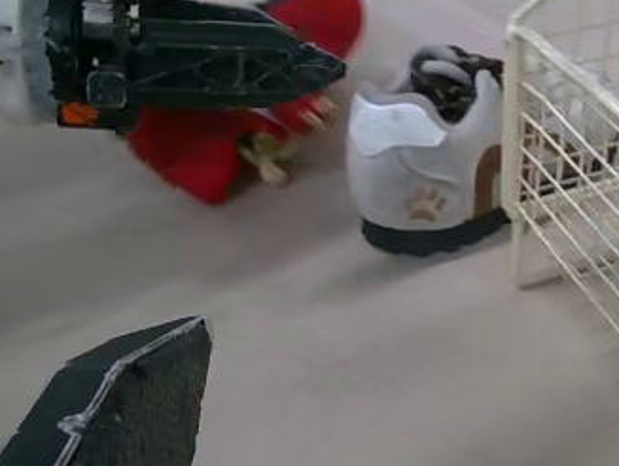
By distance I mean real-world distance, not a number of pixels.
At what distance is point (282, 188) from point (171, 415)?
26.9 centimetres

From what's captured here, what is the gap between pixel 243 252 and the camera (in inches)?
12.65

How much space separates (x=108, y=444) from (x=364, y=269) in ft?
0.75

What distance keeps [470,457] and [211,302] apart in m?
0.13

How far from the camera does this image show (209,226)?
0.34m

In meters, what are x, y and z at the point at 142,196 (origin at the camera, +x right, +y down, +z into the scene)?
(-0.079, -0.017, 0.372)

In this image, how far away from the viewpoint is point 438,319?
26.9 centimetres

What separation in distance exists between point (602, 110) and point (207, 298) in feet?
0.55

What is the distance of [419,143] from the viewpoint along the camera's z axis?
284 millimetres

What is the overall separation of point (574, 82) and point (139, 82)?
153 mm

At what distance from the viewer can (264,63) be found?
284 mm

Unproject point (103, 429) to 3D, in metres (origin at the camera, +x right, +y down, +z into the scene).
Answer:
(-0.019, 0.019, 0.073)

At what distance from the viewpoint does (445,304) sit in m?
0.27

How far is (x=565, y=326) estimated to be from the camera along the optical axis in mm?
253

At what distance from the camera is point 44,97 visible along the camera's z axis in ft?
0.90

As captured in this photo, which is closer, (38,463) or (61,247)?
(38,463)

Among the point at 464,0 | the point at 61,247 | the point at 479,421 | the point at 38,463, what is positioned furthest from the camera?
the point at 464,0

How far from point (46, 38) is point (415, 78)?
5.19 inches

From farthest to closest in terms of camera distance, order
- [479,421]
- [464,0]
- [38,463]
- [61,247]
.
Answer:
[464,0] → [61,247] → [479,421] → [38,463]

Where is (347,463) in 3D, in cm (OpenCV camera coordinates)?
(1.2, 7.1, 22.5)

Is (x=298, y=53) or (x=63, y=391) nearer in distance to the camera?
(x=63, y=391)

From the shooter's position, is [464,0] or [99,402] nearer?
[99,402]

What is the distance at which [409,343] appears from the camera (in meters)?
0.26
